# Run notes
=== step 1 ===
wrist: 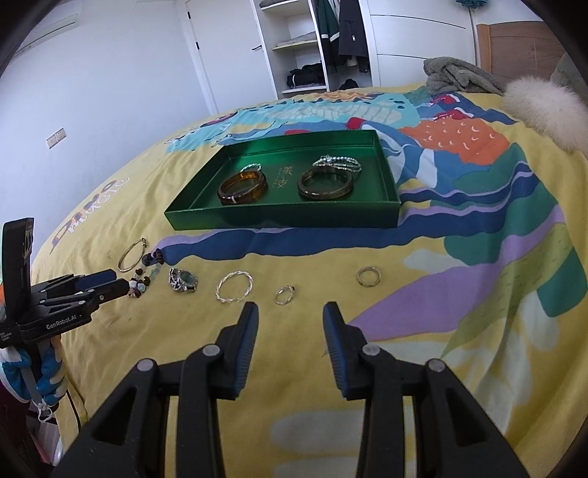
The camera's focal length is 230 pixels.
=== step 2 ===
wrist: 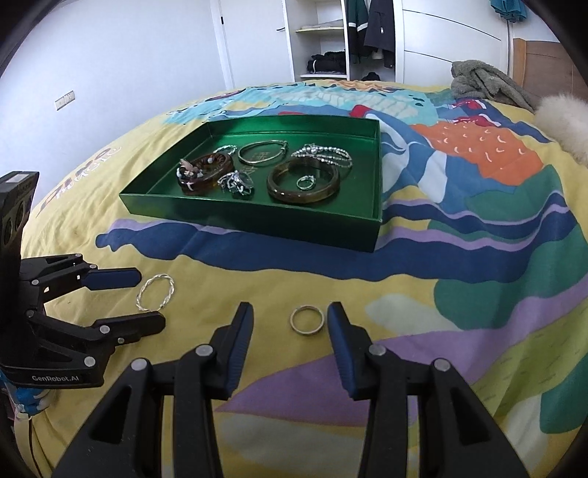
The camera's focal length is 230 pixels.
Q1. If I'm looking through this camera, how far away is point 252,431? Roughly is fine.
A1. 9 cm

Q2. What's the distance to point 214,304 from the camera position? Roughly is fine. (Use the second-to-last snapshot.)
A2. 20 cm

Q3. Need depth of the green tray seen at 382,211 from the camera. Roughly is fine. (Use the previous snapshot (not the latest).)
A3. 21 cm

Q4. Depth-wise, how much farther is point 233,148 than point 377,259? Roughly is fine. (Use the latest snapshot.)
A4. 16 cm

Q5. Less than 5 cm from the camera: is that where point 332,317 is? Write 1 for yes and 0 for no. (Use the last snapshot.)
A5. 0

